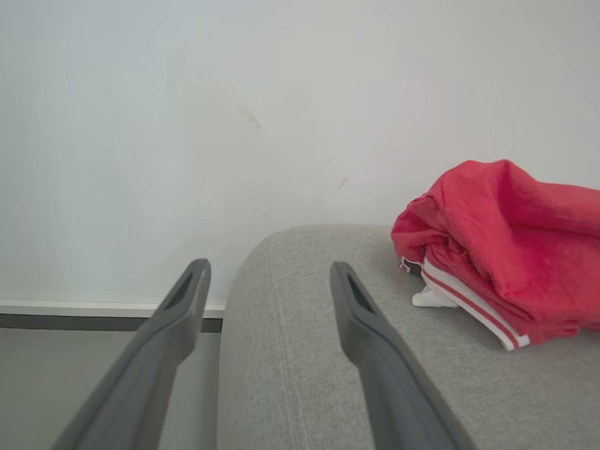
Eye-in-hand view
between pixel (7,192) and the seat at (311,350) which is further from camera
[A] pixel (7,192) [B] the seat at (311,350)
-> A
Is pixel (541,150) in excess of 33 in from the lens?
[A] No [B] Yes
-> A
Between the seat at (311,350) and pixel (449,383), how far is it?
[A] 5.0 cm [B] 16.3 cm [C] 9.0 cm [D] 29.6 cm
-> C
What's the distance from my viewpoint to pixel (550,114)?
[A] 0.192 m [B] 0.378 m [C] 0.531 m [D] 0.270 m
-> C
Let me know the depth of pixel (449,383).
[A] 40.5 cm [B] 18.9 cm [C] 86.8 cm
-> B
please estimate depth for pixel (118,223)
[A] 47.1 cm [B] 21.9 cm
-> A
